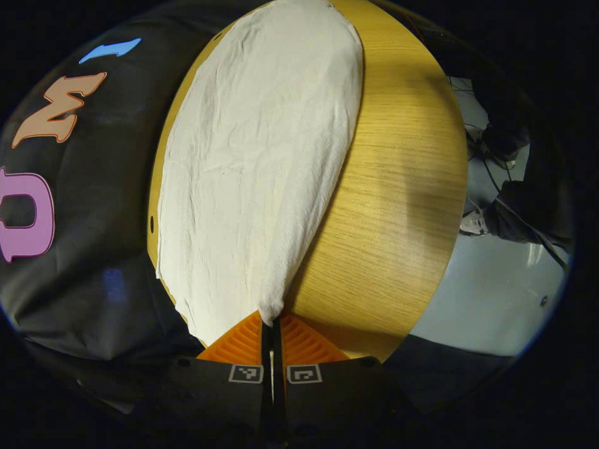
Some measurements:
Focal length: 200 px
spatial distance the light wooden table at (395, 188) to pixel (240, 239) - 11.4 centimeters
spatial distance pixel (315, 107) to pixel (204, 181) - 13.8 centimeters
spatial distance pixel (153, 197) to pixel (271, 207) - 50.8 centimeters
